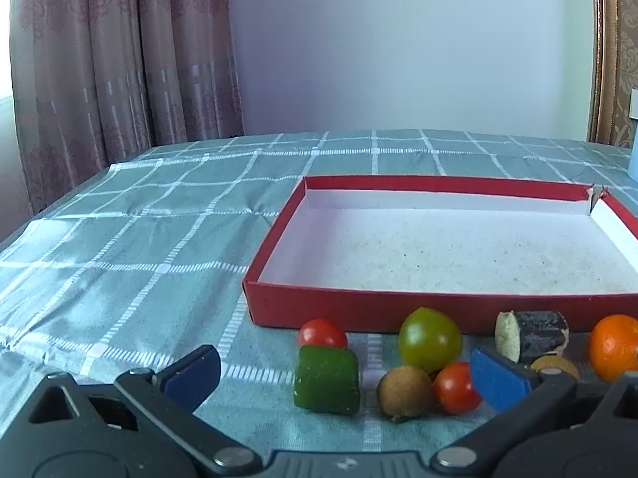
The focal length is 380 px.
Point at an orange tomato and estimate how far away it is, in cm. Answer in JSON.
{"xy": [615, 337], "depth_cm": 17.0}
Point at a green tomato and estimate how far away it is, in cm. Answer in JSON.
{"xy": [428, 334], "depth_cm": 18.8}
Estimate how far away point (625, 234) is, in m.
0.29
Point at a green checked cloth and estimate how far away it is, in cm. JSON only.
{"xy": [126, 275], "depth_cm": 29.1}
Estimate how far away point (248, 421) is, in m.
0.17
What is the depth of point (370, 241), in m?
0.32
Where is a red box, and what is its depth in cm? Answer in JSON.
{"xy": [358, 252], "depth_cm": 30.9}
